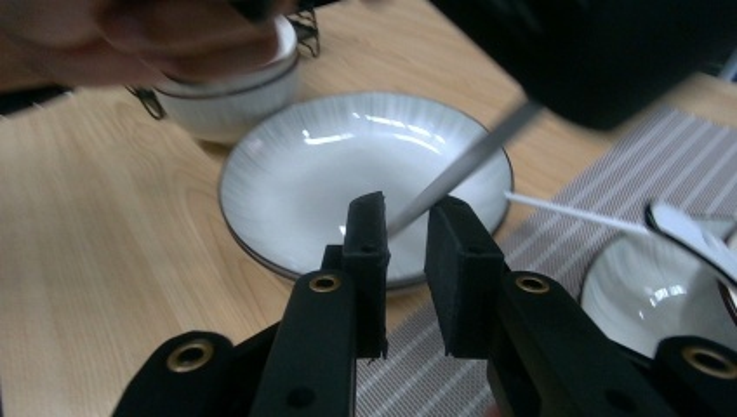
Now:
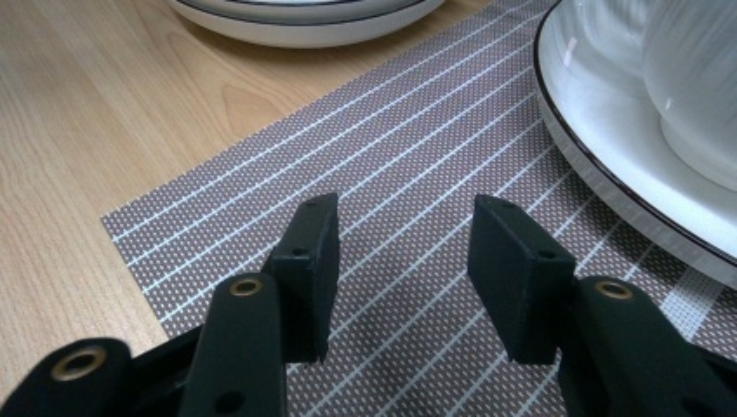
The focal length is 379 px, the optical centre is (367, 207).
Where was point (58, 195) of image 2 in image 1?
out of view
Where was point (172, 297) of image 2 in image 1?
out of view
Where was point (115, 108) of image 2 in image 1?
hidden
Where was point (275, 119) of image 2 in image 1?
hidden
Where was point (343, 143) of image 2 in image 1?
[404, 400]
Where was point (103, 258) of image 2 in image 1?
out of view
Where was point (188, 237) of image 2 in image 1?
out of view
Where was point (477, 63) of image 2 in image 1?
hidden
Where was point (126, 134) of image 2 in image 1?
hidden
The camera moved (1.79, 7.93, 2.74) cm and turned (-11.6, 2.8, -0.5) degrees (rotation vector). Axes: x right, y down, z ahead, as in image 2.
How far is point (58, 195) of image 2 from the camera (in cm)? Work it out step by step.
Match in image 1: out of view, so can't triangulate
Depth ≈ 14.4 cm
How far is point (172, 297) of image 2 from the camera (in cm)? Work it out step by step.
Match in image 1: out of view, so can't triangulate
Depth ≈ 12.2 cm
